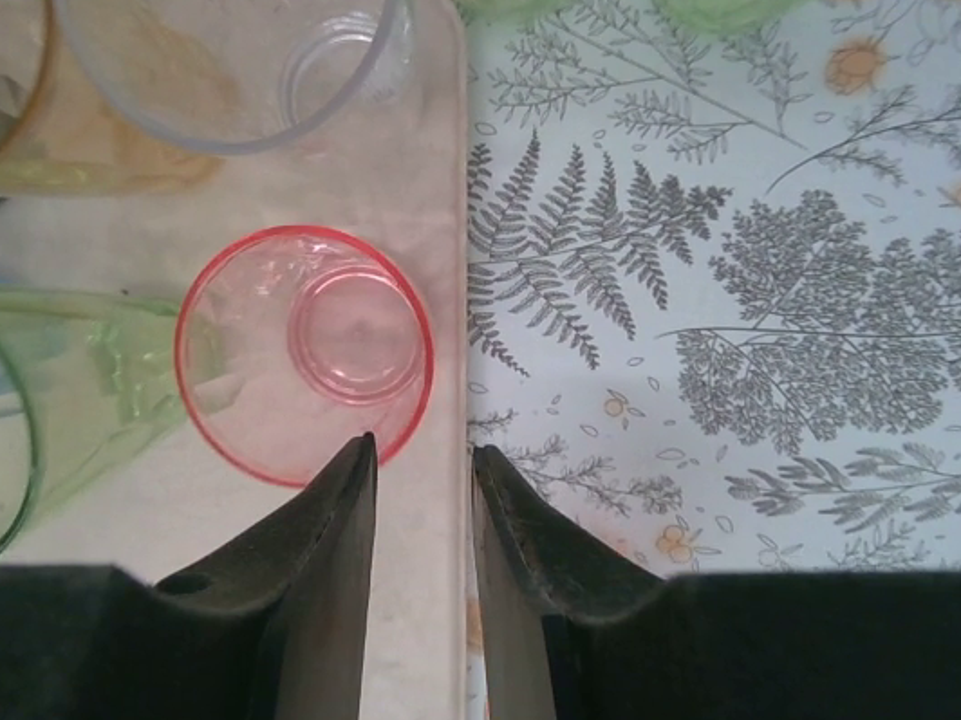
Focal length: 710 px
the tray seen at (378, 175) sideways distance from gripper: Left by 2.2 centimetres
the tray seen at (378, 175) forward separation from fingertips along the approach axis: 17.4 centimetres
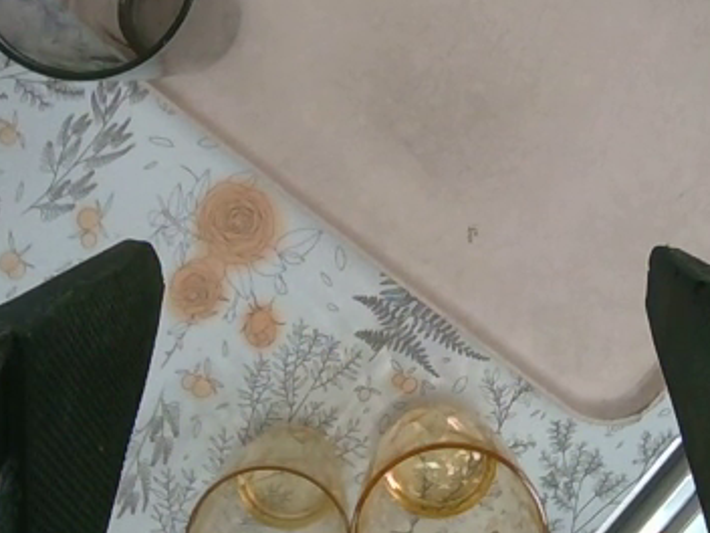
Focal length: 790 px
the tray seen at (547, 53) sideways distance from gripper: Right by 7.6 centimetres
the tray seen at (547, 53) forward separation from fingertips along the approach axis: 22.6 centimetres
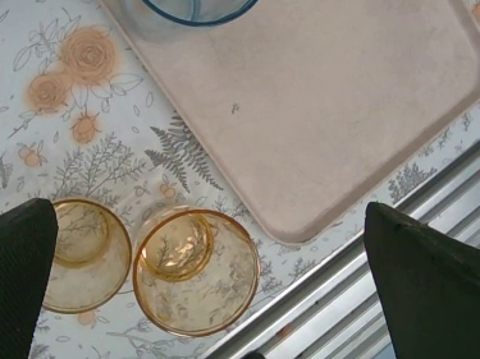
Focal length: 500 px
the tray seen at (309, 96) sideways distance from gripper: Right by 8.5 centimetres
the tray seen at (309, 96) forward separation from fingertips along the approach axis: 22.7 centimetres
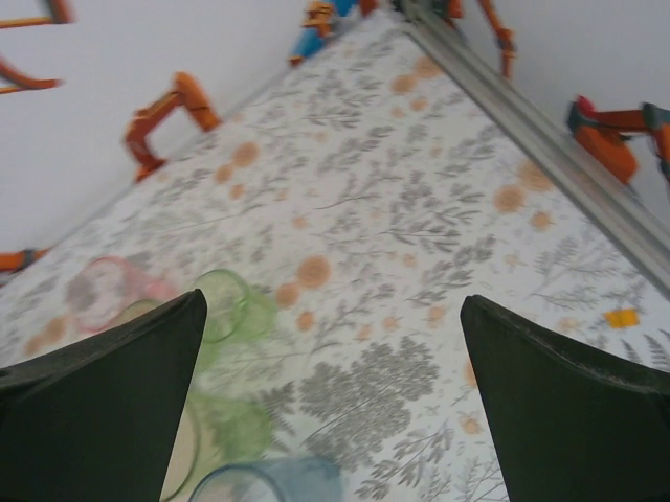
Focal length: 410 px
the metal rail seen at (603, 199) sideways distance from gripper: Right by 25.8 centimetres
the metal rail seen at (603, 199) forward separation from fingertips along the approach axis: 21.1 centimetres
